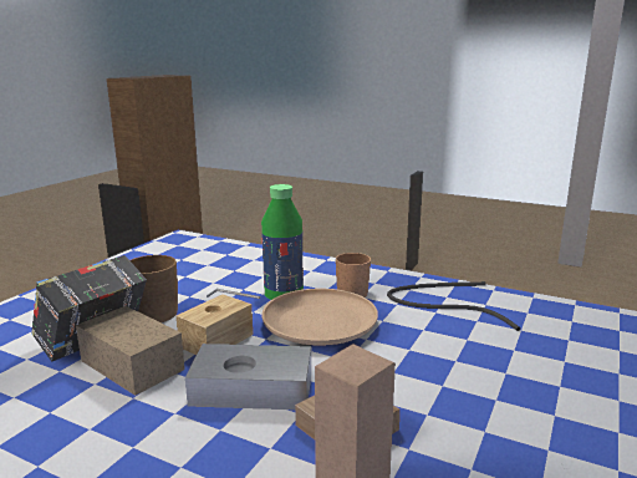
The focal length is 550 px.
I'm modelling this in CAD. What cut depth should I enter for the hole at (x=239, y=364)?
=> 8mm.
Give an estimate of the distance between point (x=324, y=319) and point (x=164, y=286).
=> 208mm.
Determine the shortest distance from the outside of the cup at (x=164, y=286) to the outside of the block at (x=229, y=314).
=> 62mm.
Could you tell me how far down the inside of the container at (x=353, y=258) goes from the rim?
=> 46mm.
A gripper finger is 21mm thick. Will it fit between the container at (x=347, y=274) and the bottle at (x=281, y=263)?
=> Yes.
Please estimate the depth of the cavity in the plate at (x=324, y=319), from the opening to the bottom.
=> 14mm.
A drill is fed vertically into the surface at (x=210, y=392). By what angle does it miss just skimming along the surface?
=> 0 degrees.
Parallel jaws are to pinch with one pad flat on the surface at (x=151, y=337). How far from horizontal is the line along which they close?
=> 89 degrees.
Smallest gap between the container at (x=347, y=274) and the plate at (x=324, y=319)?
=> 7mm.
